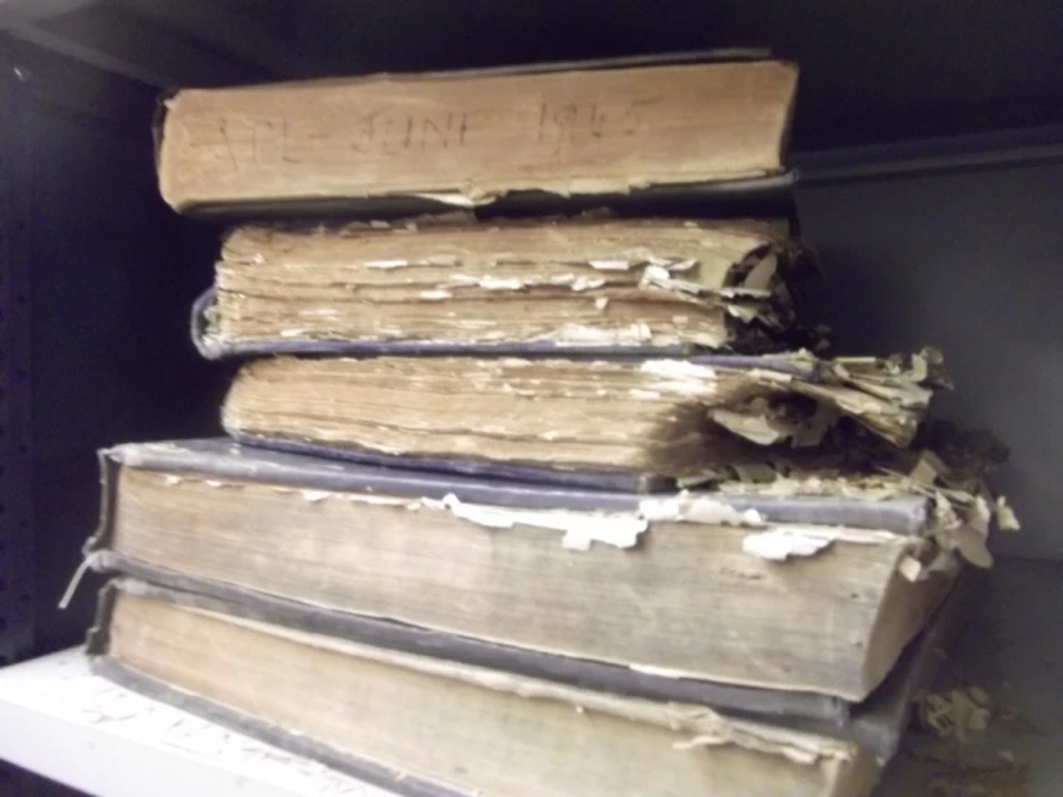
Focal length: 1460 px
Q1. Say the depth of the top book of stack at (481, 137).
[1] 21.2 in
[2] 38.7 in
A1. [2] 38.7 in

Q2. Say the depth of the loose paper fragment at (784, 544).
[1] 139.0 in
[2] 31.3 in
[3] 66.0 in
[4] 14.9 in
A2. [2] 31.3 in

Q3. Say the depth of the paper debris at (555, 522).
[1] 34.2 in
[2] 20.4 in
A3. [1] 34.2 in

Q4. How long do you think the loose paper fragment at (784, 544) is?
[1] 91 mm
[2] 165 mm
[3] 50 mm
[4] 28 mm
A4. [3] 50 mm

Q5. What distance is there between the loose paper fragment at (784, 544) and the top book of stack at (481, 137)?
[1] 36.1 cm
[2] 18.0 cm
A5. [1] 36.1 cm

